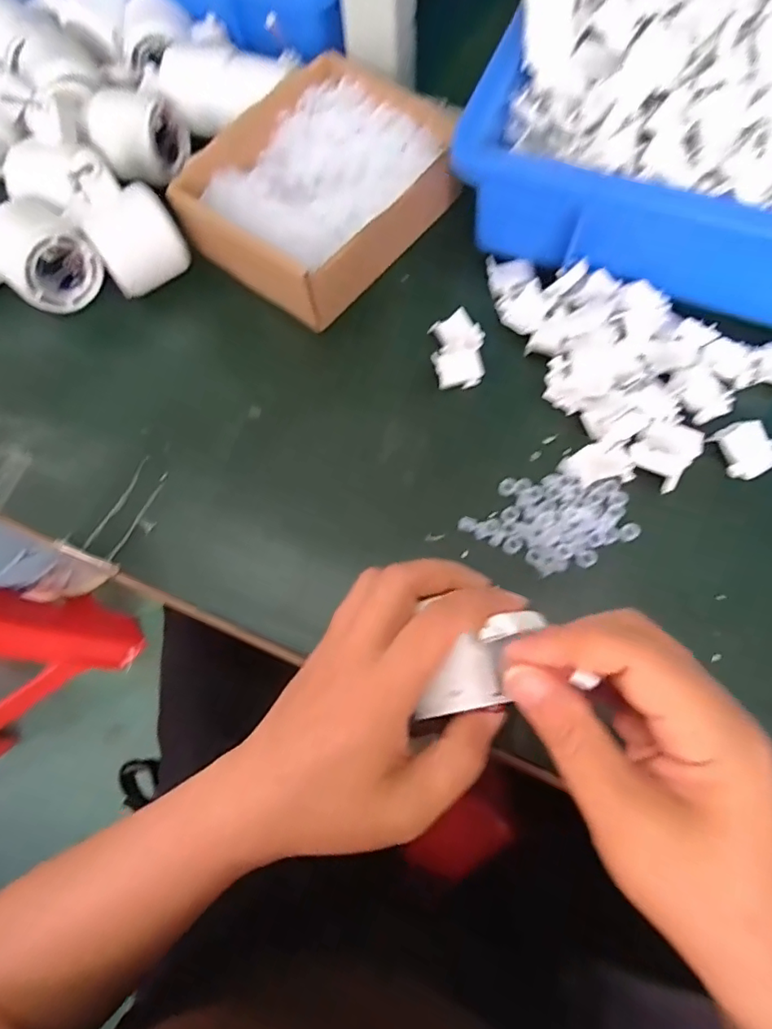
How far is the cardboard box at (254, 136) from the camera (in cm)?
37.3
